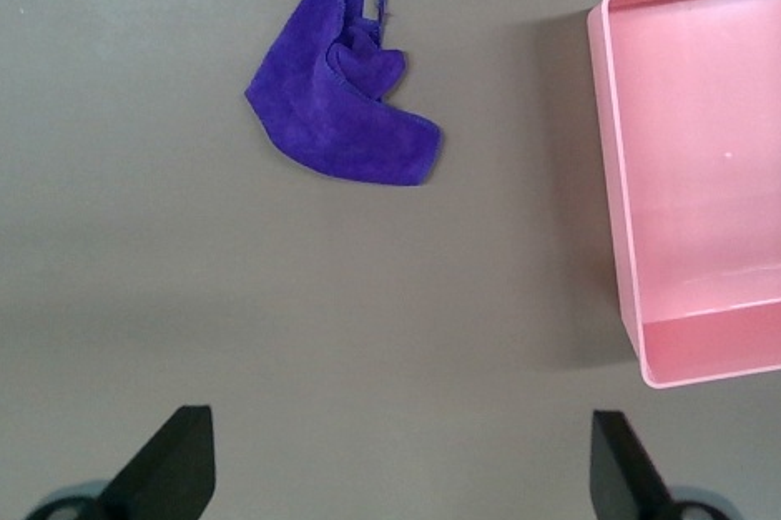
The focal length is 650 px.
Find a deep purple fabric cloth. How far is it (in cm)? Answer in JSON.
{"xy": [319, 87], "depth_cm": 52.7}
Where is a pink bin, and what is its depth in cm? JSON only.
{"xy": [766, 90], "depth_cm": 57.2}
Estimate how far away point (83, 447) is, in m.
0.648
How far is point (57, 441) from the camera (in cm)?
64.6
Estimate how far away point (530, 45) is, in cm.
56.6
